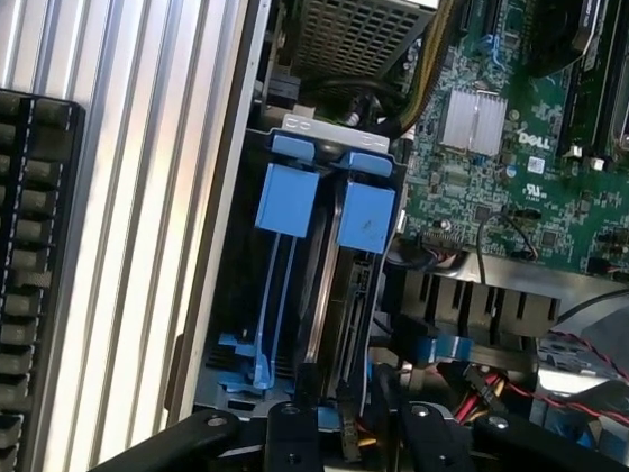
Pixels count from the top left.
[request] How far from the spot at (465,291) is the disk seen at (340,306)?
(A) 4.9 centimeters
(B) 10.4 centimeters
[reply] B
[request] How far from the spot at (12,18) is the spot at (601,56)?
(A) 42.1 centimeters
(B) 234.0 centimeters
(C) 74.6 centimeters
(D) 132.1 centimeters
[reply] A
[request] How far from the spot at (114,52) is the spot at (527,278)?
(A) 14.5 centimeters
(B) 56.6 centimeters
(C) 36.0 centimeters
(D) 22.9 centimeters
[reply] C
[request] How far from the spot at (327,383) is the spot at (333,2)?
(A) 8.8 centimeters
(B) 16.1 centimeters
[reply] B
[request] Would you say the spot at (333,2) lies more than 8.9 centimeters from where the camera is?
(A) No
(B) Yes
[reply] B
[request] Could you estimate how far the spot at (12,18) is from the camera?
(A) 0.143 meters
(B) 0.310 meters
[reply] B
